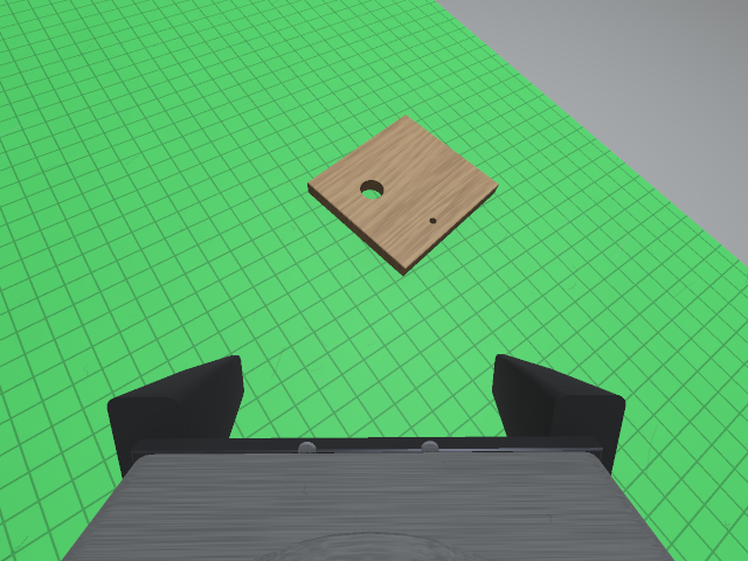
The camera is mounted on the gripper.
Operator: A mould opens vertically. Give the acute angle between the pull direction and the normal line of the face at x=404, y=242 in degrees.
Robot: 0
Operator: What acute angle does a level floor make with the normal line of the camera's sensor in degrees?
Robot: 63
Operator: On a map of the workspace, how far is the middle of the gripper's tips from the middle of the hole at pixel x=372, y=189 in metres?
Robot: 0.148
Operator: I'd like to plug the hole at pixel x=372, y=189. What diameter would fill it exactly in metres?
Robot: 0.017
